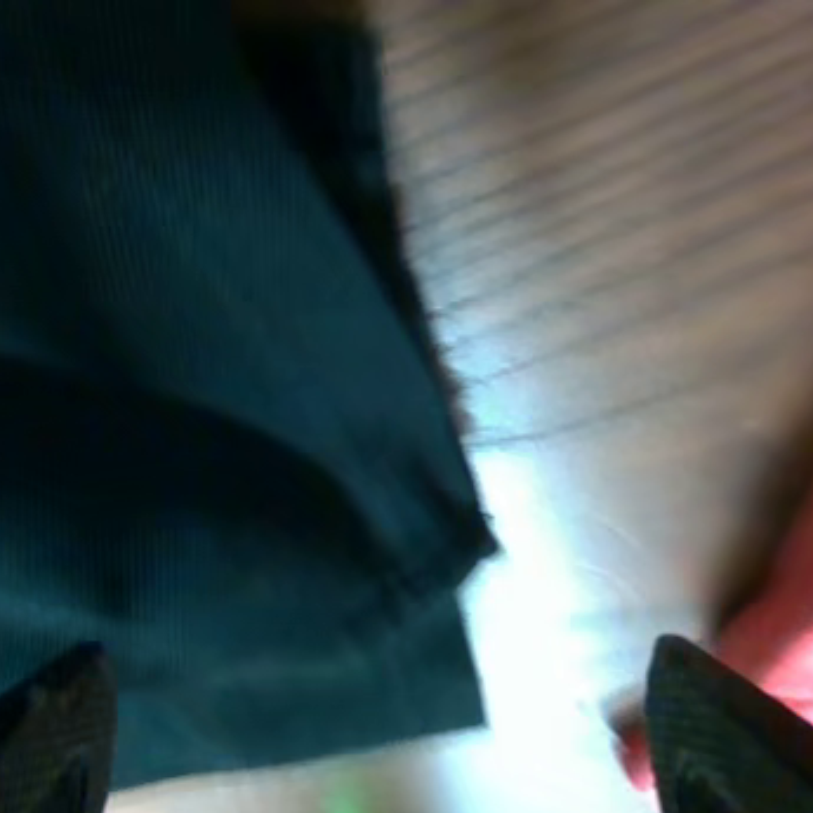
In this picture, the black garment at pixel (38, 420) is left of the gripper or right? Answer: left
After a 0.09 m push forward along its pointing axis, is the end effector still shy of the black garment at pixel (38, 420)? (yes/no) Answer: no
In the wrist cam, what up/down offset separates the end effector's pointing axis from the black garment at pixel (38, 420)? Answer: up by 0.017 m
